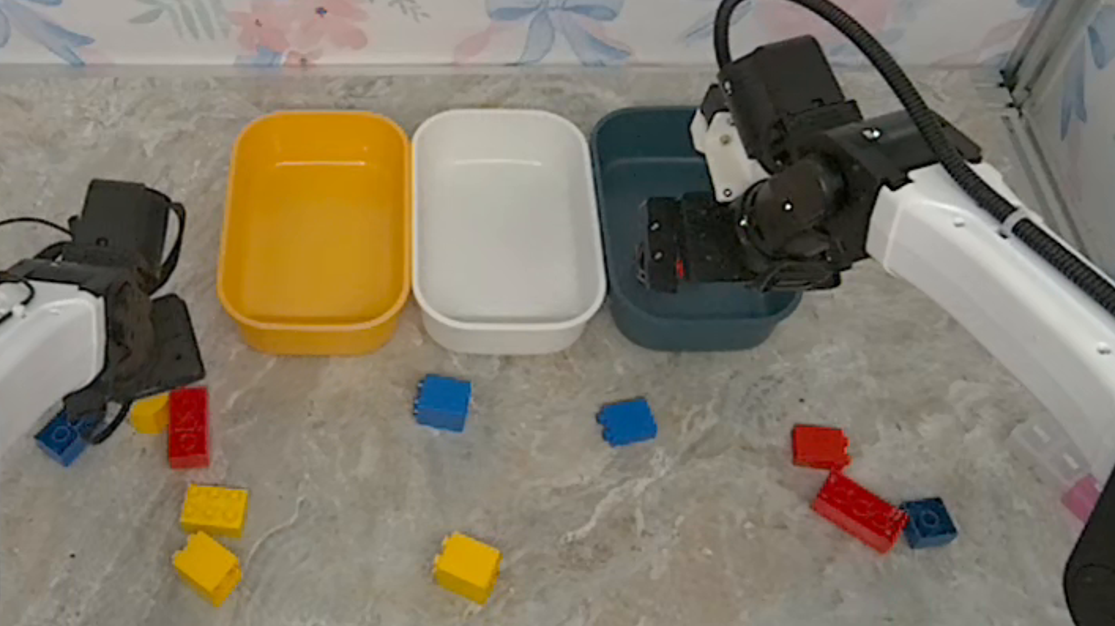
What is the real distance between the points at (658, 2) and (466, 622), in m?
0.649
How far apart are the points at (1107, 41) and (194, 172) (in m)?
0.899
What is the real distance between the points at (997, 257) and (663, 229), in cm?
27.8
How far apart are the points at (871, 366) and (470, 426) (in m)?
0.352
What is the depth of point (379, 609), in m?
0.885
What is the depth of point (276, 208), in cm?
110.1
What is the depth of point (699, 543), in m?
0.916
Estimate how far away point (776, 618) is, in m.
0.881
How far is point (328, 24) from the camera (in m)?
1.224
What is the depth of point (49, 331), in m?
0.631
